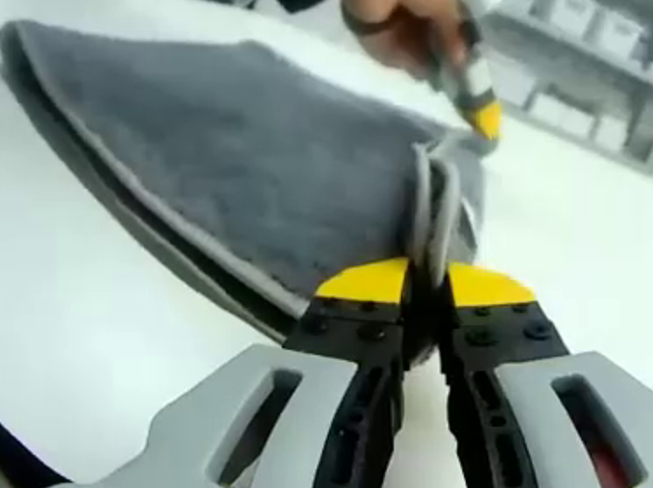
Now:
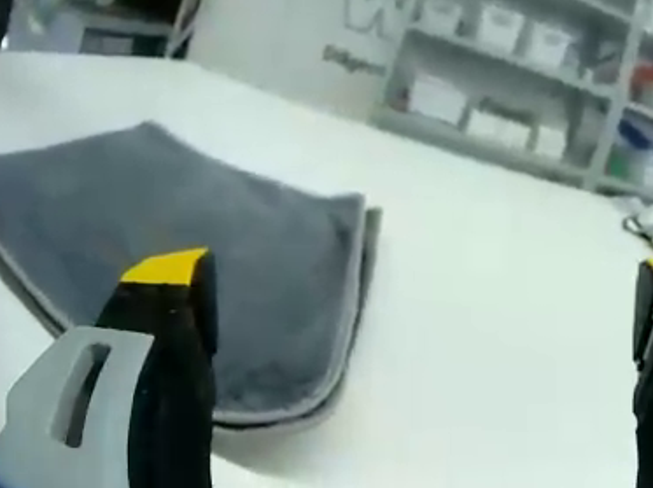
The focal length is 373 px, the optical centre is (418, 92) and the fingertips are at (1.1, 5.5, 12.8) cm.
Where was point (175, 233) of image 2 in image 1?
[288, 137]
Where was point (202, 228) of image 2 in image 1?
[314, 135]
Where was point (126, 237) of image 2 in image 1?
[233, 132]
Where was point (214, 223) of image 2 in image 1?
[326, 131]
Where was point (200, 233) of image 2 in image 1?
[313, 139]
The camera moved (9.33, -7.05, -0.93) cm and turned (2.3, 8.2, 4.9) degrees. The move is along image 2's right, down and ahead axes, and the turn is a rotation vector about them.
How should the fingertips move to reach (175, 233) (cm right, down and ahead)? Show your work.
Same point in image 1: (288, 137)
Lens distortion: too large to triangulate
Estimated depth ≈ 24.7 cm
Right of the camera ≈ -20.3 cm
Down from the camera ≈ 11.8 cm
Offset = (right, down, depth) - fingertips = (-20.3, 11.8, 24.7) - (1.1, 5.5, 12.8) = (-21.4, 6.3, 11.9) cm
Would the fingertips close on that exact spot? no
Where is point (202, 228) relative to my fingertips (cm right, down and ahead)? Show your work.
Same point in image 1: (314, 135)
Lens distortion: too large to triangulate
Estimated depth ≈ 27.6 cm
Right of the camera ≈ -19.3 cm
Down from the camera ≈ 12.1 cm
Offset = (right, down, depth) - fingertips = (-19.3, 12.1, 27.6) - (1.1, 5.5, 12.8) = (-20.4, 6.6, 14.8) cm
Would the fingertips close on that exact spot? no
